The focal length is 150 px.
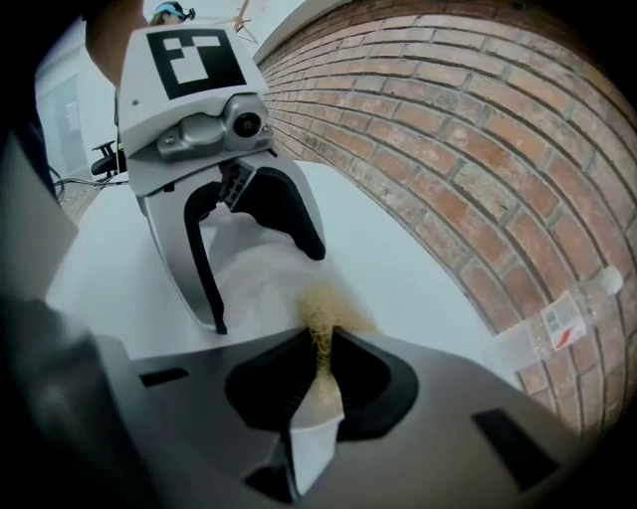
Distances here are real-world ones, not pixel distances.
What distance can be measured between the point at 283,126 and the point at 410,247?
2.962 feet

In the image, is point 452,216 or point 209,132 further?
point 452,216

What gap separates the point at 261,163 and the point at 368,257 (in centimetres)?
16.9

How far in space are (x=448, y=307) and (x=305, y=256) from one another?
8.97 inches

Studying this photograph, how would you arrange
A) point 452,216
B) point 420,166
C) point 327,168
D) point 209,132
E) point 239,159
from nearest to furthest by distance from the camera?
point 209,132
point 239,159
point 452,216
point 420,166
point 327,168

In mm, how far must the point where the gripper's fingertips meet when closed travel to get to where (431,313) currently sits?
166

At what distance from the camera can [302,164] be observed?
0.40m

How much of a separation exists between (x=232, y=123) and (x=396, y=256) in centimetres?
24.9

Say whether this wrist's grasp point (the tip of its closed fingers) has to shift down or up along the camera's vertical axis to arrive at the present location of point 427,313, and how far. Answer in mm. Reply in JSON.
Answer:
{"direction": "down", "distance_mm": 26}

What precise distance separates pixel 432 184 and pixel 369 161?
0.17m

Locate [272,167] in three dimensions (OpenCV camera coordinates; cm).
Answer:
(-4.0, -6.8, 10.7)

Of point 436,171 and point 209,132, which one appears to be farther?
point 436,171

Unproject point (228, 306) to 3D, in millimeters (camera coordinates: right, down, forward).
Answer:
(-75, 43, 106)

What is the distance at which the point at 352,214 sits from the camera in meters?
0.28

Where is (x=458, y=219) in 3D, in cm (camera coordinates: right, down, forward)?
(24.3, -6.0, 21.1)

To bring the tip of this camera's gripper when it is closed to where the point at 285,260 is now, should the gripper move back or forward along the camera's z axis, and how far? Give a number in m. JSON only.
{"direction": "forward", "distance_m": 0.042}

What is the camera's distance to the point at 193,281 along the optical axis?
66 millimetres

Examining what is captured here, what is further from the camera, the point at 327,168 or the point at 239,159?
the point at 327,168

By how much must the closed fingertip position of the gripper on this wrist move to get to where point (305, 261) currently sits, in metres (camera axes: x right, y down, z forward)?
(-0.011, -0.044, 0.050)

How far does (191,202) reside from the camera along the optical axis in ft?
0.22

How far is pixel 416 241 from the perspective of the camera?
11.22 inches

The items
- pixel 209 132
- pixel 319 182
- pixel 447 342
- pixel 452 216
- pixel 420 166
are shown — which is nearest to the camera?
pixel 209 132

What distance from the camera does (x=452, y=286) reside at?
22.2 centimetres

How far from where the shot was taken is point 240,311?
107 mm

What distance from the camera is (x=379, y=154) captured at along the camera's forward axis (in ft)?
1.02

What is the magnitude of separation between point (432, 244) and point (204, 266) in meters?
0.34

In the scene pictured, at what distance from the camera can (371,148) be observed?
0.32 metres
